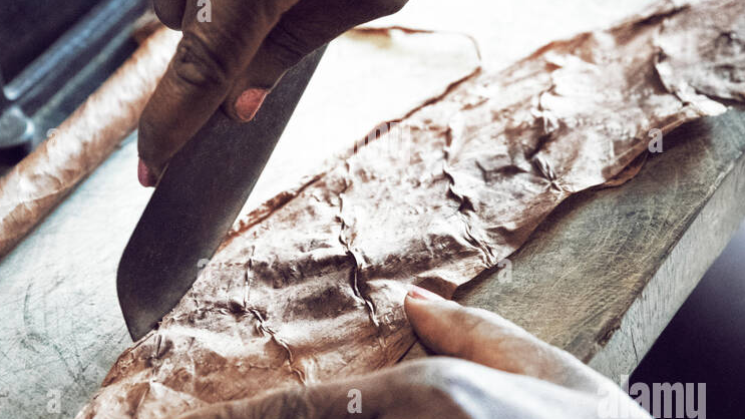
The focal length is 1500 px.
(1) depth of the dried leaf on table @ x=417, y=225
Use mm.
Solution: 493 mm.
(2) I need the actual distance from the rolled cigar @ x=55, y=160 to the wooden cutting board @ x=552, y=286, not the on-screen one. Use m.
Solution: 0.174 m.
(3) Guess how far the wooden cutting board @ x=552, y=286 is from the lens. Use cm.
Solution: 48.1 cm.
